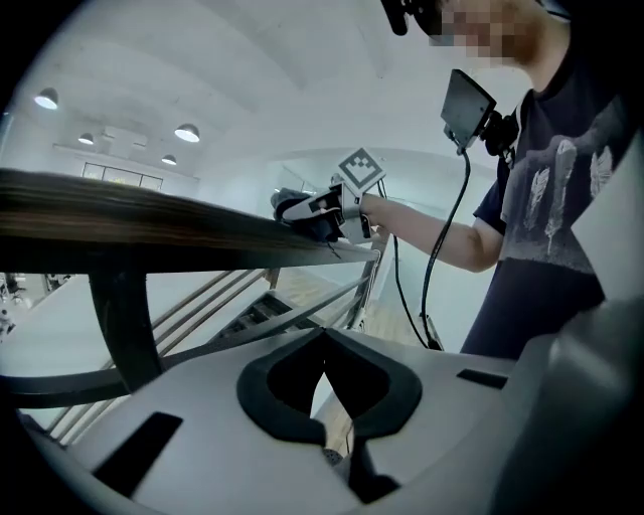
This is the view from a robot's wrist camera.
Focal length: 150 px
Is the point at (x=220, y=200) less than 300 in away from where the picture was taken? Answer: Yes
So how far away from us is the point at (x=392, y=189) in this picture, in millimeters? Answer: About 2988 mm
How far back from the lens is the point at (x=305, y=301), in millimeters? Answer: About 2231 mm
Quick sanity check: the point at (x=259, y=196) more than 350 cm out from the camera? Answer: No
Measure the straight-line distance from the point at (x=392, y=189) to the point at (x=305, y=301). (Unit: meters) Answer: About 2.891 m
